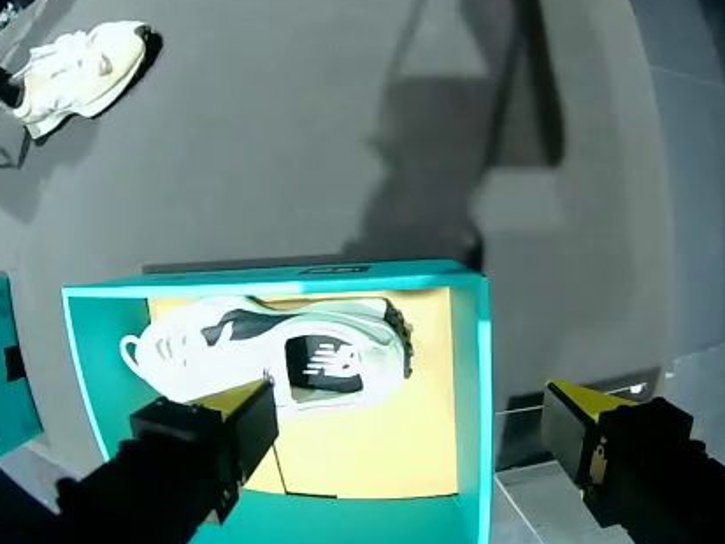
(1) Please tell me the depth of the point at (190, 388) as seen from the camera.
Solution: 32.2 cm.
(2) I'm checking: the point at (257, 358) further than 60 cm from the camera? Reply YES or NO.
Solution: NO.
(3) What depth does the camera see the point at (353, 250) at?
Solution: 37.4 cm.
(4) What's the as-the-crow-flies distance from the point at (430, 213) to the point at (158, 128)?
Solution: 34.7 cm.
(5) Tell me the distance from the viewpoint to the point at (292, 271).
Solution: 33.4 cm.
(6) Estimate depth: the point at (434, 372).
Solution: 37.5 cm.
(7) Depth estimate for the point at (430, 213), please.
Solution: 36.3 cm.
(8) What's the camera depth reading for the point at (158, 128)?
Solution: 38.8 cm.
